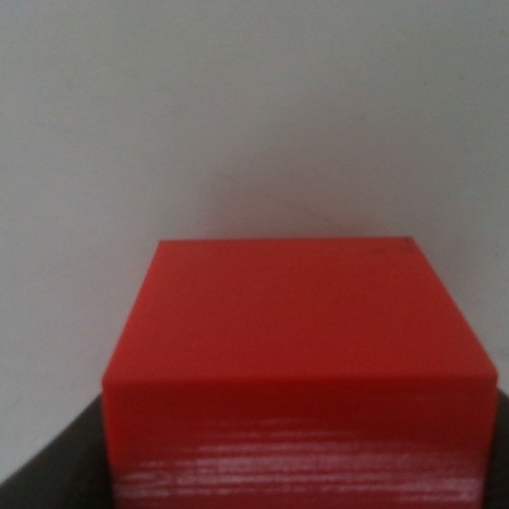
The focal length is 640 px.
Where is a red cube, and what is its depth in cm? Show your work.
Position in the image: (300, 382)
Edge pixels: (106, 373), (495, 373)
Span in pixels = 495 − 106 = 389 px
Real span ≈ 5.2 cm
Depth = focal length × real span ÷ span in pixels = 640 × 5.2 ÷ 389 = 8.6 cm
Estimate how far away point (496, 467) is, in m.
0.088
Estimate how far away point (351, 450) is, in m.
0.085
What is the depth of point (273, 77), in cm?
12.6
